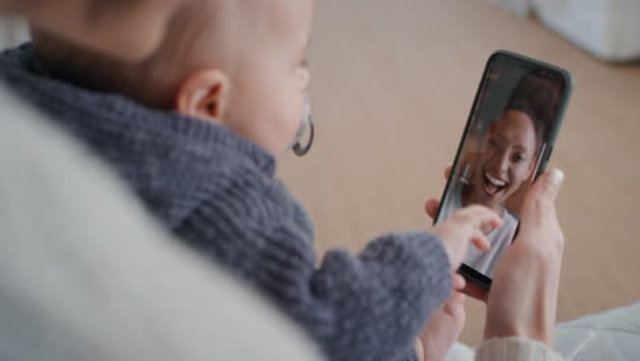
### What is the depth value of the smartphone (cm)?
Roughly 56 centimeters.

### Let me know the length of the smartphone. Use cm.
Roughly 14 centimeters.

